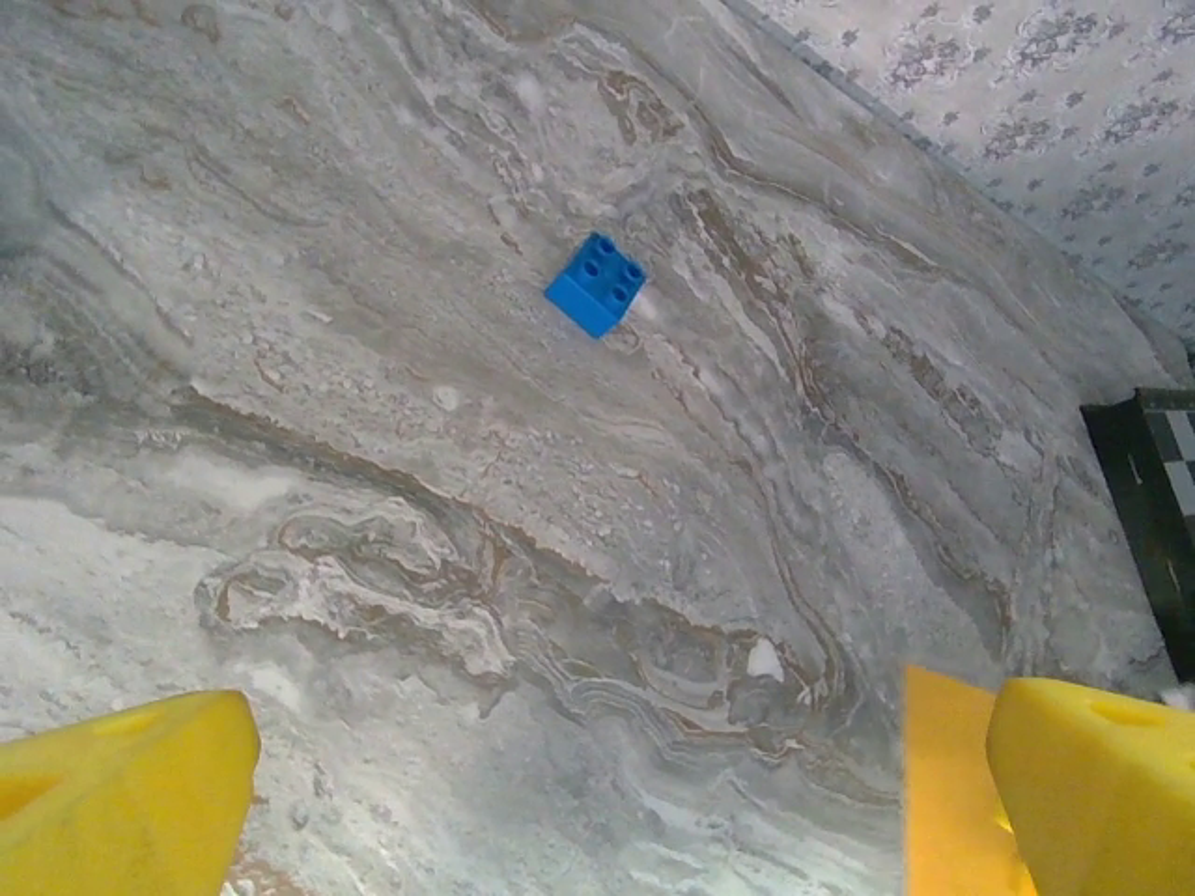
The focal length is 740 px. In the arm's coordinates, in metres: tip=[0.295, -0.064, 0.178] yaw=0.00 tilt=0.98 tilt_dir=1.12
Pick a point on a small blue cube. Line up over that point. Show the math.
Small blue cube: pixel (600, 284)
Where the gripper would land: (324, 743)
Offset right in the picture ≈ 0.083 m
Offset up in the picture ≈ 0.184 m
Picture right, in the arm's axes = (cos(yaw), sin(yaw)) = (cos(0.00), sin(0.00)) = (1.000, 0.000)
Picture up, in the arm's axes = (-sin(yaw), cos(yaw)) = (0.000, 1.000)
Move = offset right × picture right + offset up × picture up = 0.083 × (1.000, 0.000) + 0.184 × (0.000, 1.000) = (0.083, 0.184) m
Target = tip + move = (0.295, -0.064) + (0.083, 0.184) = (0.378, 0.120) m
Length of the move = √(0.083² + 0.184²) = 0.202 m
Lined up already (within 0.02 m)? 0.202 ≥ 0.02, so no
